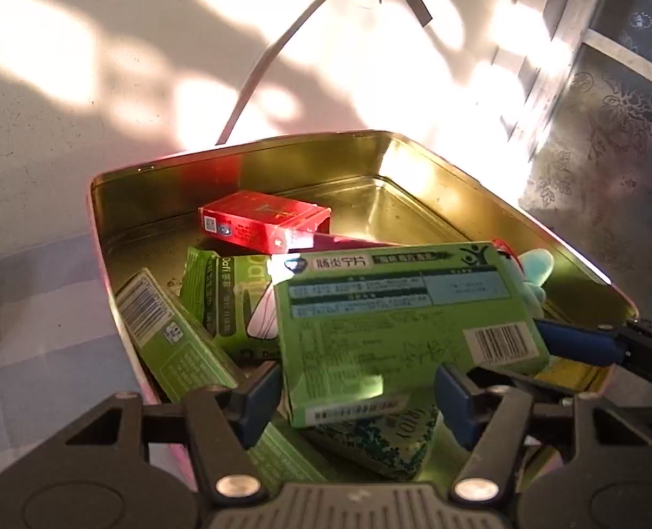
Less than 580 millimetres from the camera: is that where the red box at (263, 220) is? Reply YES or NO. YES
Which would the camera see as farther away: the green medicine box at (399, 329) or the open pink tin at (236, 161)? The open pink tin
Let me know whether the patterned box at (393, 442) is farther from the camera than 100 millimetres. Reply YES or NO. YES
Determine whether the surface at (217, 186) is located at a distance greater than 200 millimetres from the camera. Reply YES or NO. YES
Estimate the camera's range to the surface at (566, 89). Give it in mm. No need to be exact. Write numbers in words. Four hundred forty-three millimetres
